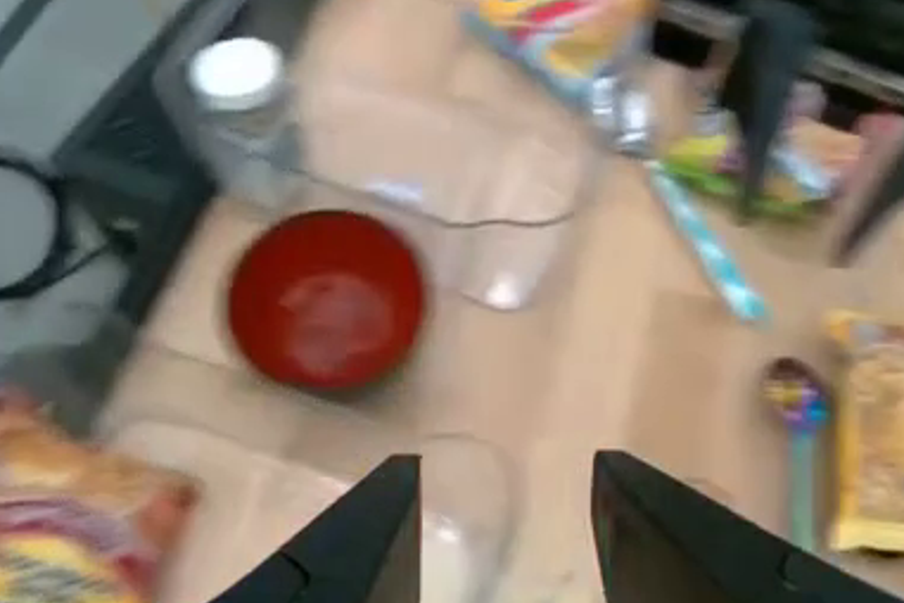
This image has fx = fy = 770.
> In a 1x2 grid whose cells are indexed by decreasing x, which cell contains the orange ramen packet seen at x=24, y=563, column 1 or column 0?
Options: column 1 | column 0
column 1
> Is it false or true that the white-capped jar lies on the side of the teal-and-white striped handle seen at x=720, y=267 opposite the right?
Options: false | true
true
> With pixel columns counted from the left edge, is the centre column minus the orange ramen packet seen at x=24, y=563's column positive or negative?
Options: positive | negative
positive
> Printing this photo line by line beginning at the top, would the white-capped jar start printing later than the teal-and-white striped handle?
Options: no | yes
no
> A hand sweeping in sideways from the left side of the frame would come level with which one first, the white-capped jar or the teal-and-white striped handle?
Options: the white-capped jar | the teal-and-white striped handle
the white-capped jar
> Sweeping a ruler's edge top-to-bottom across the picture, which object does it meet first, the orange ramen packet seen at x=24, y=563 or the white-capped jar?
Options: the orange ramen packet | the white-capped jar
the white-capped jar
